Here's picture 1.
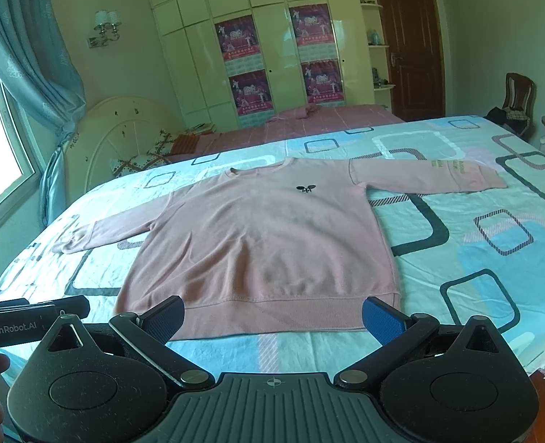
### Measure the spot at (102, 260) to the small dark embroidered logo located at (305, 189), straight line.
519 millimetres

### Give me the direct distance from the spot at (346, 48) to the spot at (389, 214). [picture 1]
2588 millimetres

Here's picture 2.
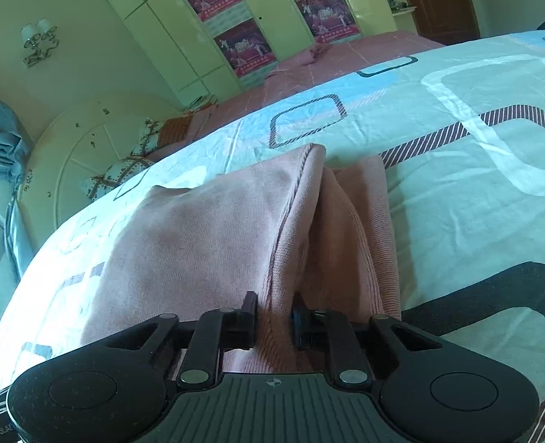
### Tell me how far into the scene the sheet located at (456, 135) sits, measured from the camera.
195 millimetres

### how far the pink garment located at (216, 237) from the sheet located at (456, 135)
223 millimetres

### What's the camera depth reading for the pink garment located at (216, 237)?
183 millimetres

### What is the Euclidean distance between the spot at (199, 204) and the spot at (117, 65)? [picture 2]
2198 millimetres

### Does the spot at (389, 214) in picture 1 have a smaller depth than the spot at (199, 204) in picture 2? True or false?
false

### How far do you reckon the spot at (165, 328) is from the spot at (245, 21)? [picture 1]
2921 millimetres

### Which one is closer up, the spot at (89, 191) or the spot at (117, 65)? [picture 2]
the spot at (89, 191)

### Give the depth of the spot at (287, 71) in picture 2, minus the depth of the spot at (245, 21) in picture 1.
-717 millimetres

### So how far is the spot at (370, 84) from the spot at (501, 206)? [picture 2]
275 millimetres

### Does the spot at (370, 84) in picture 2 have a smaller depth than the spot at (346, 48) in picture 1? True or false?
true

